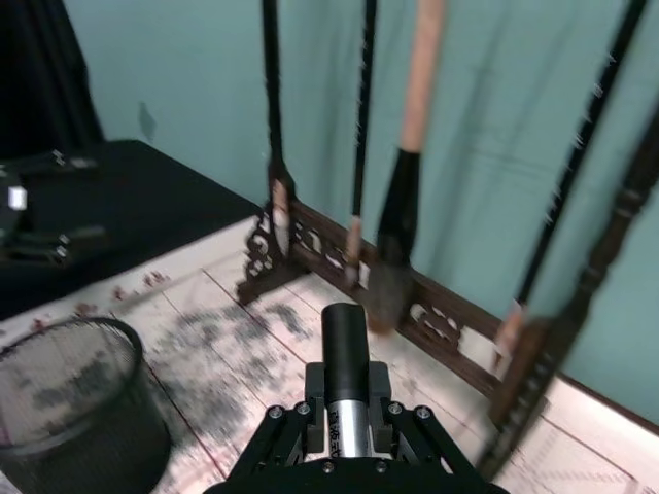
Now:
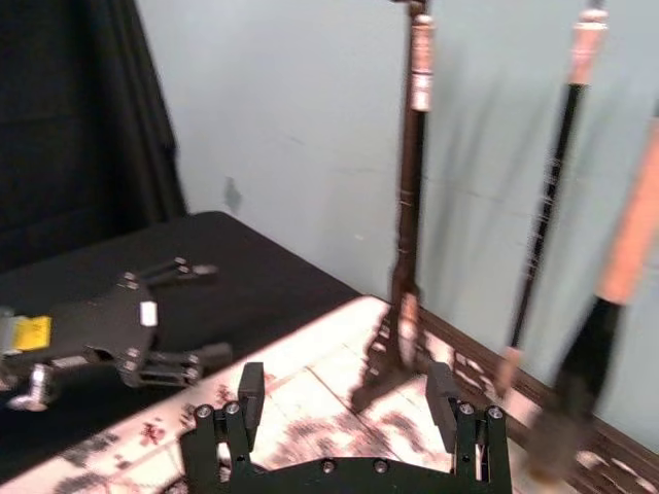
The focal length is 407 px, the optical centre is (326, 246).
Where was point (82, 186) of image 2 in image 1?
out of view
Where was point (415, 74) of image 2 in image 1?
out of view
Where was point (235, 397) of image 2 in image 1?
[128, 296]
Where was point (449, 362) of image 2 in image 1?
[320, 249]
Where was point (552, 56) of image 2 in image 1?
out of view
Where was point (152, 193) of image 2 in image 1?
[62, 120]
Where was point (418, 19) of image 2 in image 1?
out of view
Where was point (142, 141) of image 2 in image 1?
[45, 60]
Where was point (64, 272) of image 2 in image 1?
out of view
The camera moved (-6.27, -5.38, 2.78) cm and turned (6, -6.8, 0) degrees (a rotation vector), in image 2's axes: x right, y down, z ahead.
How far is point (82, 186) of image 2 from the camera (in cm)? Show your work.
Match in image 1: out of view, so can't triangulate
Depth: about 84.7 cm
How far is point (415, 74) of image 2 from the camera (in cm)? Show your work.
Match in image 1: out of view, so can't triangulate
Depth: about 23.1 cm
